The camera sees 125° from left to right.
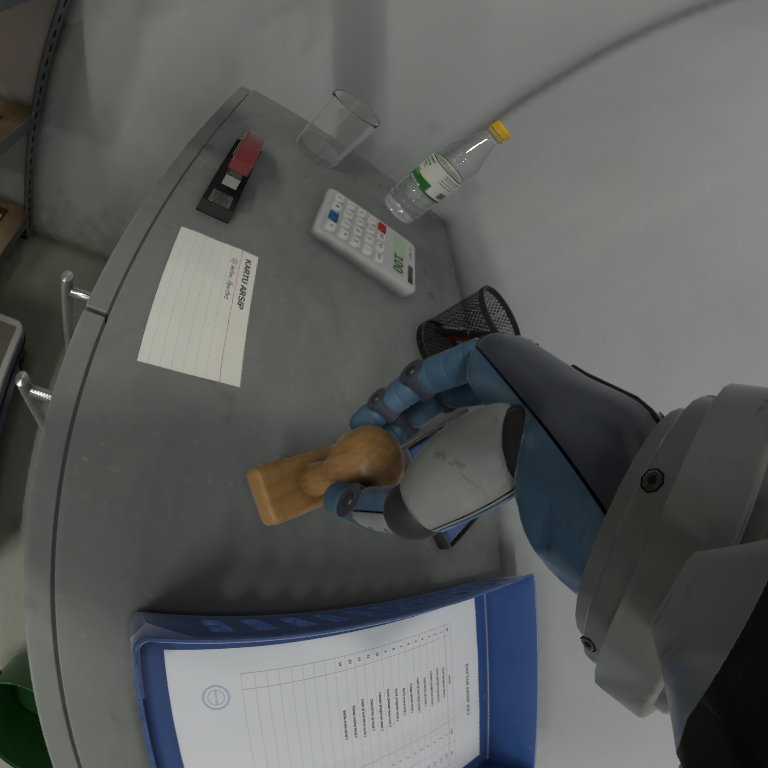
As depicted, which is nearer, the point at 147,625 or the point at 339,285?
the point at 147,625

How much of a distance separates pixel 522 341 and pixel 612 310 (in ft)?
1.16

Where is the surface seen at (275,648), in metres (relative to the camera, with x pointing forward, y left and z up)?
(0.173, 0.069, -0.168)

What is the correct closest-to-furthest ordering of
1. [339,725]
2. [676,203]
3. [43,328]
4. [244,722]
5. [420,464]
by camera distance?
[420,464], [244,722], [339,725], [676,203], [43,328]

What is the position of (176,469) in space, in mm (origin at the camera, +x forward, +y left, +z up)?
(184, 126, -52)

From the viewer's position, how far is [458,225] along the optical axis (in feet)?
2.00

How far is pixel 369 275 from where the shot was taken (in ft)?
1.30

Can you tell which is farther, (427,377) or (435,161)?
(435,161)

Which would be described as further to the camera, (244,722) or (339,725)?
(339,725)

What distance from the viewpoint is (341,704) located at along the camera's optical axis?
0.18 meters

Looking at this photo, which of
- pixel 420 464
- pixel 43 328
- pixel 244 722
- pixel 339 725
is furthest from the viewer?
pixel 43 328

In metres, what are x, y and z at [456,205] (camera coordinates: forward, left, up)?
(0.631, -0.144, 0.355)

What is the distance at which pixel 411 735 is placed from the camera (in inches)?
7.77

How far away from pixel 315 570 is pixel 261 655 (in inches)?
2.91

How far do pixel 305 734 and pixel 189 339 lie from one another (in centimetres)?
28.9

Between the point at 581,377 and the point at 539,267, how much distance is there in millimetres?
450

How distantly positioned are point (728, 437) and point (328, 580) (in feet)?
0.83

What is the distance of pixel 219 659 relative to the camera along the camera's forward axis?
147 mm

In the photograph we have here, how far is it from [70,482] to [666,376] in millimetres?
504

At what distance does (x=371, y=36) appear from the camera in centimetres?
44.4

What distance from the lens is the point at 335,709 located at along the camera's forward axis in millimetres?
175

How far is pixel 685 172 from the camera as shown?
0.29m

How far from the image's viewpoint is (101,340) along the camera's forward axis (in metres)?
0.17
